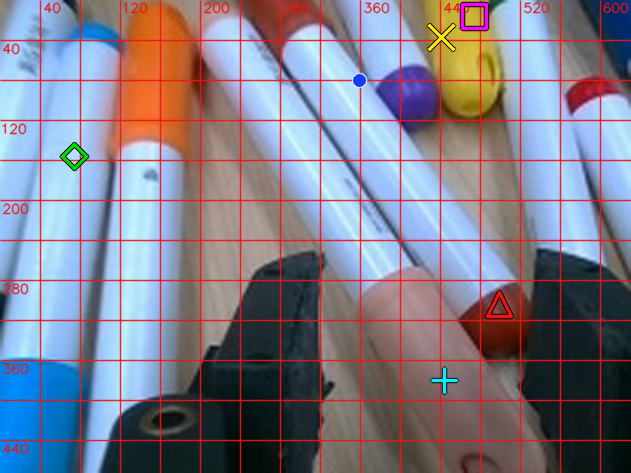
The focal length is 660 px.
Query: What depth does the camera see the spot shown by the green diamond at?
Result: In this image, the depth of the spot shown by the green diamond is roughly 14.5 cm.
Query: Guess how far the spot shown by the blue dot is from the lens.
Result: From the viewpoint of this photo, the spot shown by the blue dot is 15.6 cm away.
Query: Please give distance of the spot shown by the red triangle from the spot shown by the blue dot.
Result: From the spot shown by the red triangle to the spot shown by the blue dot it is 6.3 cm.
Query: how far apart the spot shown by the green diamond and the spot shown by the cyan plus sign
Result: The segment joining the spot shown by the green diamond and the spot shown by the cyan plus sign has a length of 9.0 cm.
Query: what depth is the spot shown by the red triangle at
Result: The spot shown by the red triangle lies at roughly 12.6 cm from the camera.
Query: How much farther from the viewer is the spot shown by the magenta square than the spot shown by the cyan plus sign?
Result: Seen from the camera, the spot shown by the magenta square lies further off than the spot shown by the cyan plus sign by about 4.8 cm.
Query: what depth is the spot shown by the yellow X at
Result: The camera's distance to the spot shown by the yellow X comes out to 16.4 cm.
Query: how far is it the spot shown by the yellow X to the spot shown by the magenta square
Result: The actual distance between the spot shown by the yellow X and the spot shown by the magenta square is close to 1.0 cm.
